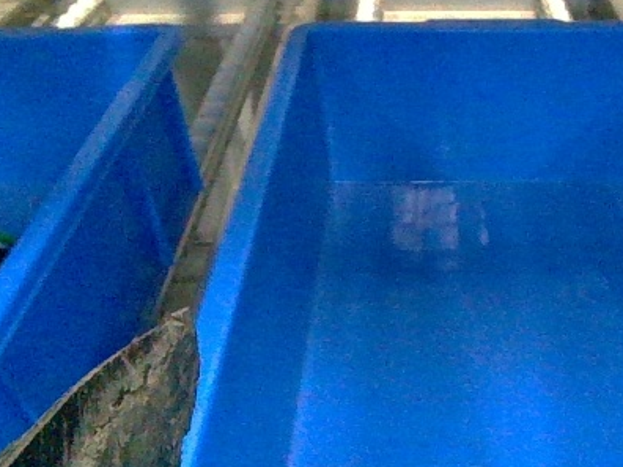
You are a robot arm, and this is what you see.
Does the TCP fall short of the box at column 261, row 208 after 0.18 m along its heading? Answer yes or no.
yes
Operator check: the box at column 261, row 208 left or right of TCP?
left
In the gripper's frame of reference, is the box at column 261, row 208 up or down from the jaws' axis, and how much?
down: 0.132 m
